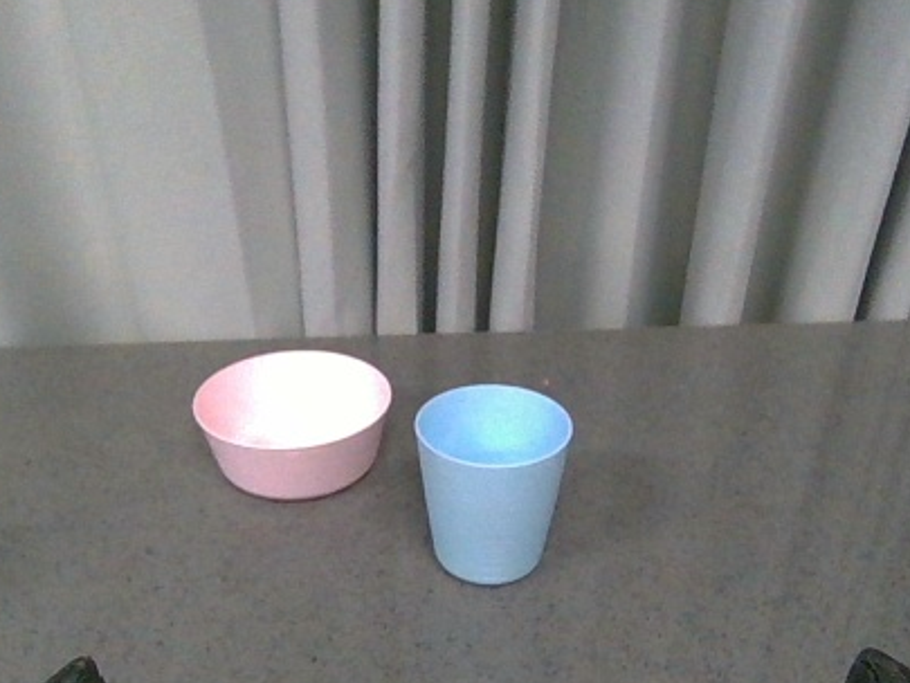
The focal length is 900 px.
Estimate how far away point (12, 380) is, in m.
0.656
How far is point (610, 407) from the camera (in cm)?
61.0
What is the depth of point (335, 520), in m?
0.505
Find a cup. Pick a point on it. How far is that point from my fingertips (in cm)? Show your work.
Where the fingertips would meet: at (468, 679), depth ≈ 10.0 cm
Cup: at (495, 443), depth ≈ 47.0 cm
Forward = object depth - fingertip depth = 47.0 - 10.0 = 37.0 cm
Right of the fingertips ≈ 4.3 cm
Down from the fingertips ≈ -4.1 cm
Straight-line distance = sqrt(forward^2 + right^2 + down^2) = sqrt(37.0^2 + 4.3^2 + (-4.1)^2) = 37.5 cm
